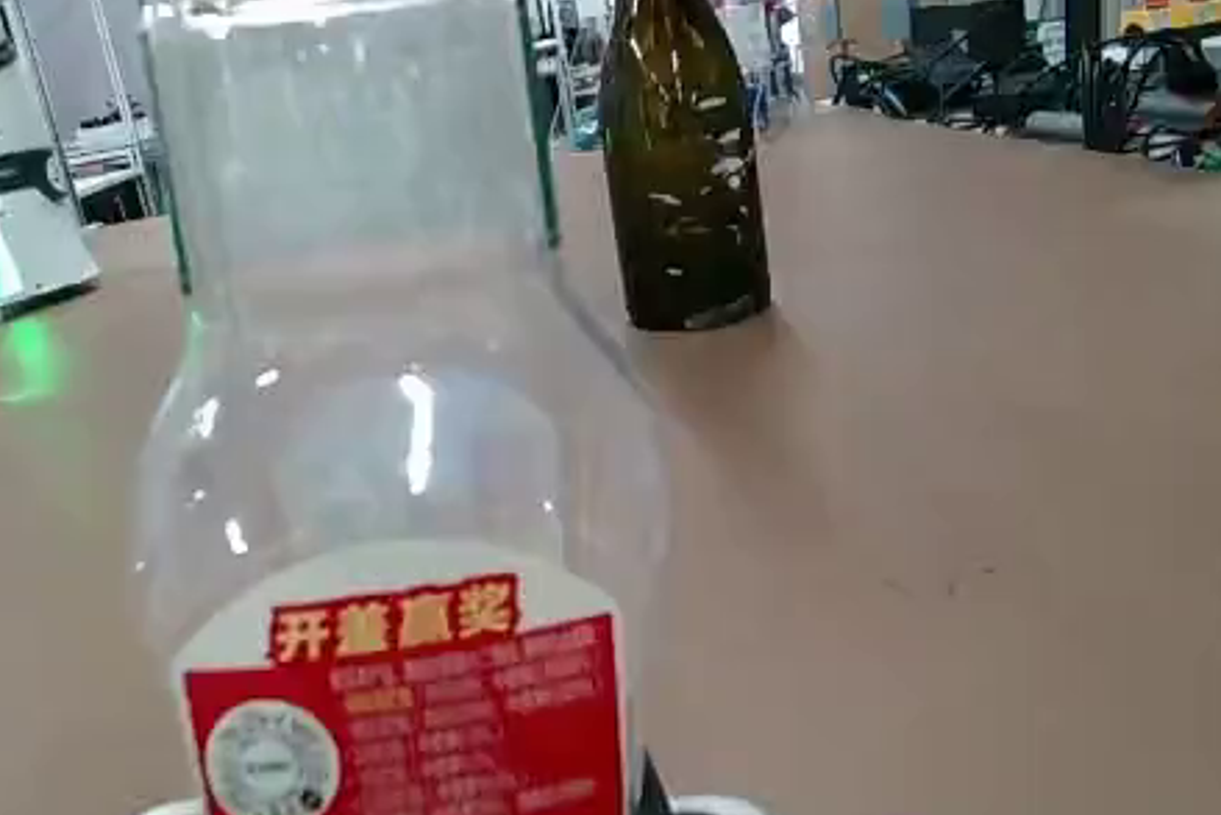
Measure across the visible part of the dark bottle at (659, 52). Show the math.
True size ≈ 6.8 cm
Edges: (604, 58), (728, 45)
Size in the image = √((728 − 604)² + (58 − 45)²) = 125 px
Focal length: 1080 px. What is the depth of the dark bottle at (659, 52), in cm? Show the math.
Distance = focal length × true size / size in the image = 1080 × 6.8 / 125 = 58.8 cm
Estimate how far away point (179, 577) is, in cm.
10.2
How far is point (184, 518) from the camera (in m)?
0.103
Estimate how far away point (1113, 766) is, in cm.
23.7
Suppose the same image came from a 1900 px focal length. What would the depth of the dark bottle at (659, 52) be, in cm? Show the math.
Distance = focal length × true size / size in the image = 1900 × 6.8 / 125 = 103.4 cm
